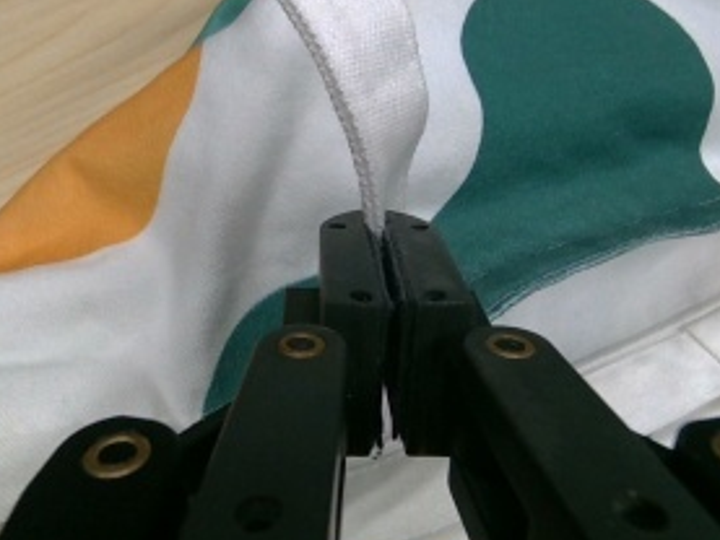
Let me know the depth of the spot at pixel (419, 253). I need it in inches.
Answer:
4 in
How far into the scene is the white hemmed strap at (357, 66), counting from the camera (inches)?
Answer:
4 in
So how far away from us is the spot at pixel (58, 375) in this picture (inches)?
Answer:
7 in
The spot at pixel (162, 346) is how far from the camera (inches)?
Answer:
7 in
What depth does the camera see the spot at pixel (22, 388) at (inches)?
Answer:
7 in
